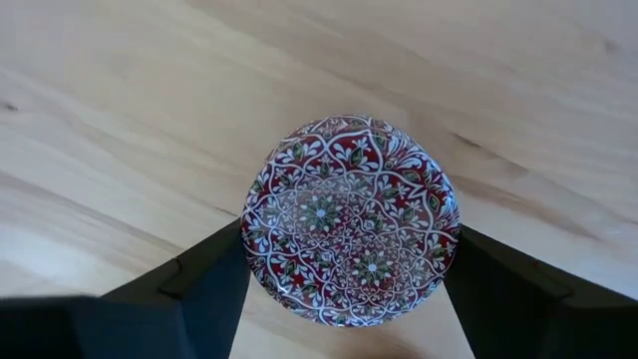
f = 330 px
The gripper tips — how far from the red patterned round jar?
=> about 2.1 cm
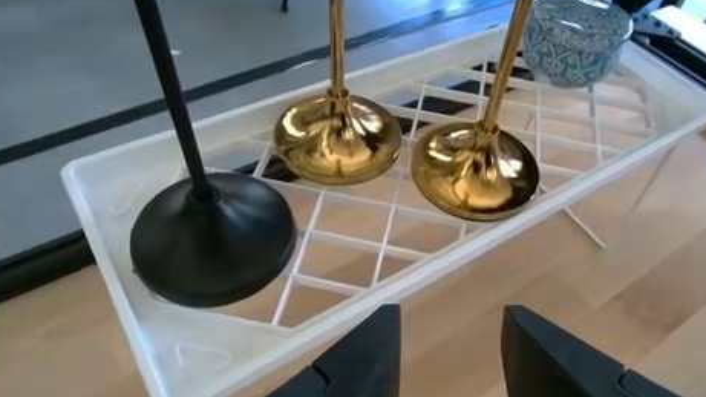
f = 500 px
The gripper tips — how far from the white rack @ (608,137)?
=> about 22.8 cm
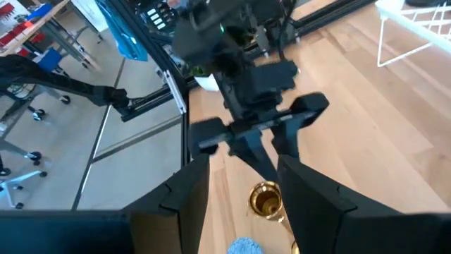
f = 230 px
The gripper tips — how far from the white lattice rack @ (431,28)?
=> about 43.7 cm
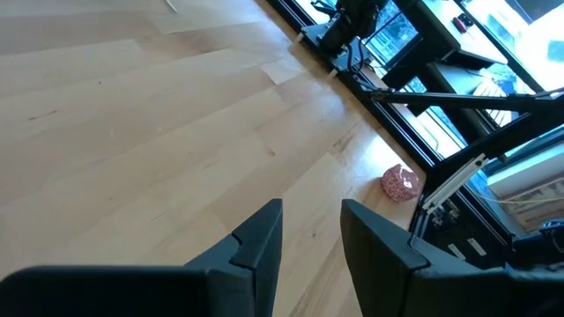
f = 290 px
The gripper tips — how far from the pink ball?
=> about 41.1 cm
